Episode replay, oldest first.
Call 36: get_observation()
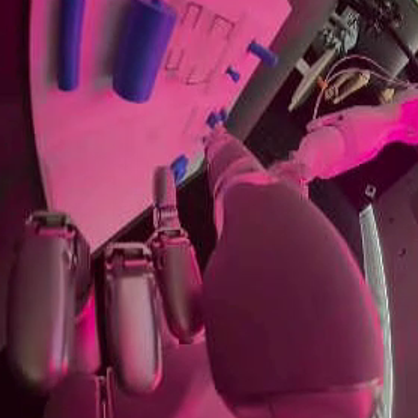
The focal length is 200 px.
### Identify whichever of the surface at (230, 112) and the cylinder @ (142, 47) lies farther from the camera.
My answer is the surface at (230, 112).

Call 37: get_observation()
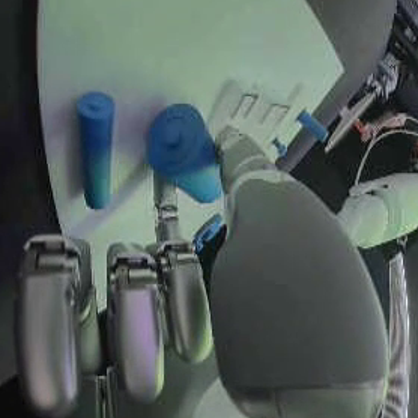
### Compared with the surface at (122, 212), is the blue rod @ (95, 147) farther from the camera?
No

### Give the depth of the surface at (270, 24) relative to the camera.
Depth: 4.2 in.

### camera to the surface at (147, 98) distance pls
About 3.8 in from the camera.

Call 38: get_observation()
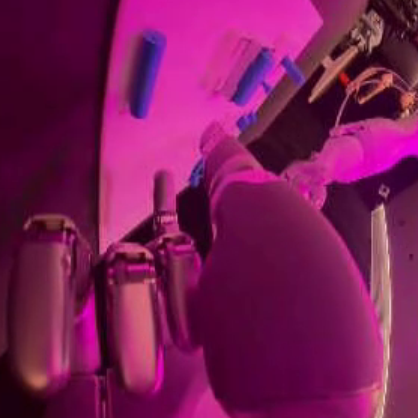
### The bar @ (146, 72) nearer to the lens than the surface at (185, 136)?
Yes

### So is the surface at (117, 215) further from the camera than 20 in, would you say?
No

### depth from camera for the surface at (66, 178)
It's about 5.6 in away.

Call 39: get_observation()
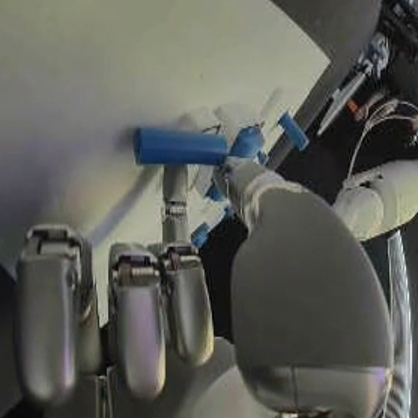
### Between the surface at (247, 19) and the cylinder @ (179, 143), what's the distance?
They're about 2.6 in apart.

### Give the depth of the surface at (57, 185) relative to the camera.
Looks like 3.0 in.

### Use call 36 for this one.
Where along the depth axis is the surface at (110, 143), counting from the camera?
I'd estimate 7.6 in.

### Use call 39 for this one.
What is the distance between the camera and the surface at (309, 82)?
It's 9.8 in away.

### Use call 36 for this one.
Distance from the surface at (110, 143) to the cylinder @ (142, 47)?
Looks like 4.1 in.

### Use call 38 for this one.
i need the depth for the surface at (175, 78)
About 6.2 in from the camera.

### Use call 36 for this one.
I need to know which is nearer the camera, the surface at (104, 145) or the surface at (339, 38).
The surface at (104, 145) is the nearer one.

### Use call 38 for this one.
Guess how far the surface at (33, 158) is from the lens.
It's 4.0 in away.

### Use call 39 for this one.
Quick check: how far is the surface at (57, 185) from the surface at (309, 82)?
Around 12.0 in.

